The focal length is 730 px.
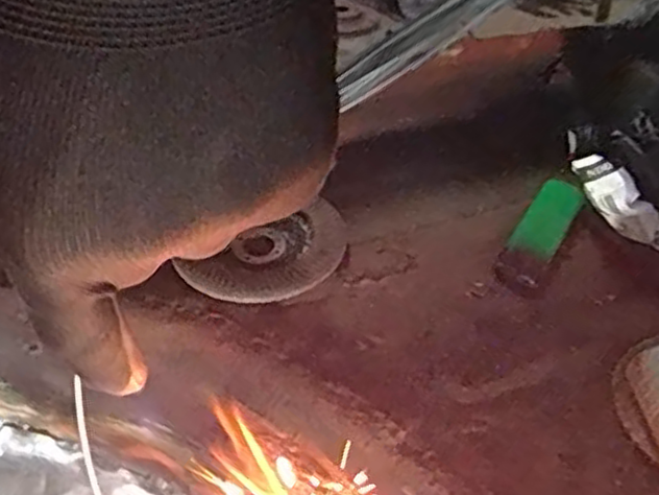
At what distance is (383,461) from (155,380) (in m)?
0.124

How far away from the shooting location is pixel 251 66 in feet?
0.546

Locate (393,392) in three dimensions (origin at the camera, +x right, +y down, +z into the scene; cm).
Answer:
(2.7, 6.2, 31.4)

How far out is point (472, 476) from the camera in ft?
0.934

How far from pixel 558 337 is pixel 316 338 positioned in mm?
111

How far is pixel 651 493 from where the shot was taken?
11.13 inches

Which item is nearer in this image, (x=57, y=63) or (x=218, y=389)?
(x=57, y=63)

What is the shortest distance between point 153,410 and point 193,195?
9.20 inches

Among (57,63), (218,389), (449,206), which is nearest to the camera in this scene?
(57,63)

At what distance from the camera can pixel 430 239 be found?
1.261 ft

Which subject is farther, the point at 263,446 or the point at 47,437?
the point at 47,437

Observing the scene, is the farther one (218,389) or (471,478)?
(218,389)

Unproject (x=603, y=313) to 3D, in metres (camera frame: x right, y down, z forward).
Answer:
(0.128, 0.031, 0.350)

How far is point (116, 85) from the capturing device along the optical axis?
15.3 centimetres

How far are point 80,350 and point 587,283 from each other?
0.832ft

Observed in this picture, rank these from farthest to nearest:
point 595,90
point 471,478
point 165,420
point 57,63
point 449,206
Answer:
point 595,90 → point 449,206 → point 165,420 → point 471,478 → point 57,63

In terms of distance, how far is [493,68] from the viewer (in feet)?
1.479

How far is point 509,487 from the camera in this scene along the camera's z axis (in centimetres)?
28.2

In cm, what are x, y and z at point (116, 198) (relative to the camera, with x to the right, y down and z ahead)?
(-4.7, -1.1, 16.0)

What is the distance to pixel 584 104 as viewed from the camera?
451mm

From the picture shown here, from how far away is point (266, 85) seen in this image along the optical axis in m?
0.170

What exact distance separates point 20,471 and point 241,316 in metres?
0.168

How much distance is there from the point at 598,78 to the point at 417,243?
0.171m
